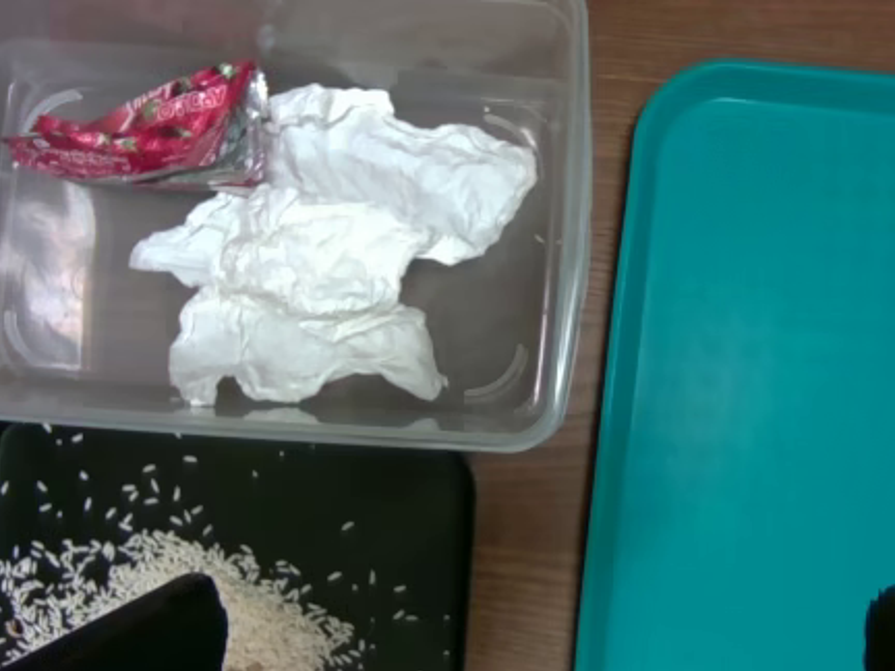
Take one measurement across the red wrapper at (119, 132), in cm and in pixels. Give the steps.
True span: about 12.6 cm
Edges: (5, 140), (259, 123)
Apparent span = sqrt((259 - 5)^2 + (140 - 123)^2) = 255 px
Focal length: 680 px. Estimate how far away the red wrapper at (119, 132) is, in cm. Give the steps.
Distance from the camera = focal length * true span / apparent span = 680 * 12.6 / 255 = 33.6 cm
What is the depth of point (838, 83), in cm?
34.6
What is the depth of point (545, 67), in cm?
33.9
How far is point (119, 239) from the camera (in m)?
0.348
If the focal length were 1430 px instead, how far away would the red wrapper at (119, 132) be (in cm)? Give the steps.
Distance from the camera = focal length * true span / apparent span = 1430 * 12.6 / 255 = 70.7 cm
